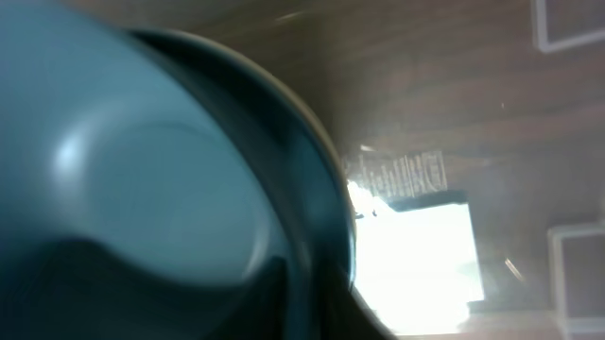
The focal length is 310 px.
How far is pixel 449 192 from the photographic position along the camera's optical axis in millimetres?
180

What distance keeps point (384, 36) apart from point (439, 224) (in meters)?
0.115

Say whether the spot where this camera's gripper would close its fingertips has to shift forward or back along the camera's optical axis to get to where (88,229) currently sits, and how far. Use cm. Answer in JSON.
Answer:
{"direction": "forward", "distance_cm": 4.2}

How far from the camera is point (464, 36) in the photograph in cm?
15.3

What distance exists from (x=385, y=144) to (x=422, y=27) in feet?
0.210

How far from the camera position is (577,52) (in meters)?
0.146

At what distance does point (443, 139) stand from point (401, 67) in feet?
0.153

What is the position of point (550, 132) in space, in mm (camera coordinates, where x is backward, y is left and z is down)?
(-159, -132, -19)

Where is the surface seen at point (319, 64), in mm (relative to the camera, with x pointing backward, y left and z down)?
(-173, -11, -59)

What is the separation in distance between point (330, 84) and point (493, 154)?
3.88 inches

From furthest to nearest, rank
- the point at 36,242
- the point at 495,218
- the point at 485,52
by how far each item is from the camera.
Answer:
the point at 495,218 → the point at 485,52 → the point at 36,242

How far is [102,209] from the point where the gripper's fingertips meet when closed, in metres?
0.098

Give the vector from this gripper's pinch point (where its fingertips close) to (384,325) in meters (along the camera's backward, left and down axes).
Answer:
(-0.124, -0.061, 0.078)

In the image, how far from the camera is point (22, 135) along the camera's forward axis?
0.400 feet

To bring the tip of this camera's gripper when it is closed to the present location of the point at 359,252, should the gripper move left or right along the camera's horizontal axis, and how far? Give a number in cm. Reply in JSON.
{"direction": "right", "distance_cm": 4.0}

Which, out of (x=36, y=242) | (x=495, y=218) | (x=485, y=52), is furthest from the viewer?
(x=495, y=218)

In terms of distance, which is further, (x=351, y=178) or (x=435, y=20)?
(x=351, y=178)

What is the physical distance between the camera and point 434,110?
0.167 metres

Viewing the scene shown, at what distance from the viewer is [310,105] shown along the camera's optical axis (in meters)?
0.181

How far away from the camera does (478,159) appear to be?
17.1cm

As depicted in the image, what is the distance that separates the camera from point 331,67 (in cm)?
17.2

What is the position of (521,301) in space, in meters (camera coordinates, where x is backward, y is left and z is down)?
(-0.193, -0.141, 0.085)

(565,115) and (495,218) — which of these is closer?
(565,115)

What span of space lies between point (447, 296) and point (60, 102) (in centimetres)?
23.7

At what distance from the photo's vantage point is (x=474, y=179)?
175 mm

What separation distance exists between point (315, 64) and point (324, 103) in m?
0.022
